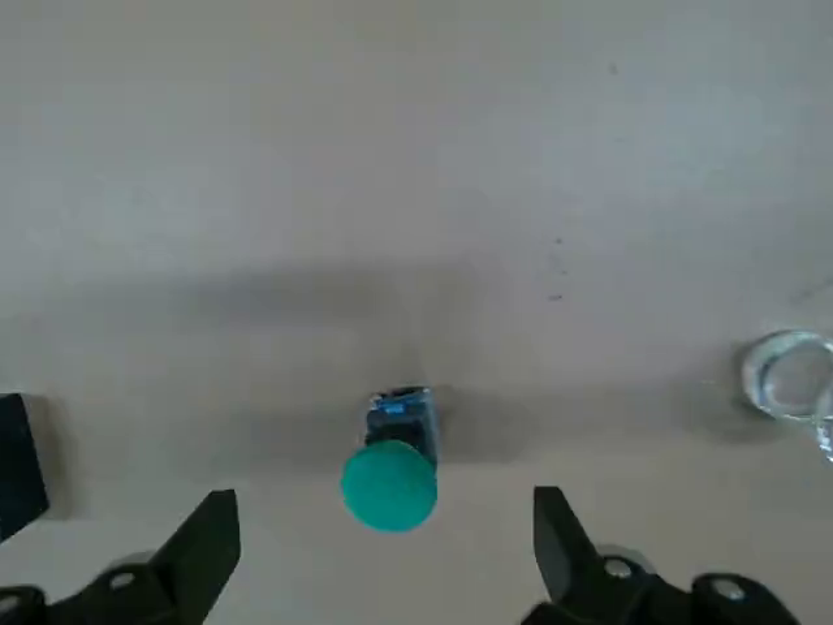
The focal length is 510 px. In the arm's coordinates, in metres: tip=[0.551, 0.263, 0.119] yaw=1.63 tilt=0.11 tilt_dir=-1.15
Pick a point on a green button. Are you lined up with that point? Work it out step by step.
Green button: at (389, 485)
Spot straight below the gripper: (424, 385)
Error right in the image ≈ -0.007 m
Error up in the image ≈ -0.021 m
Image right, in the arm's axes = (cos(yaw), sin(yaw)) = (cos(1.63), sin(1.63)) = (-0.059, 0.998)
Image up, in the arm's axes = (-sin(yaw), cos(yaw)) = (-0.998, -0.059)
Move = error right × image right + error up × image up = -0.007 × (-0.059, 0.998) + (-0.021) × (-0.998, -0.059) = (0.021, -0.006) m
Goal = tip + move = (0.551, 0.263) + (0.021, -0.006) = (0.572, 0.257) m
Length of the move = √(0.021² + (-0.006)²) = 0.022 m
Lined up (within 0.02 m)? 0.022 ≥ 0.02, so no
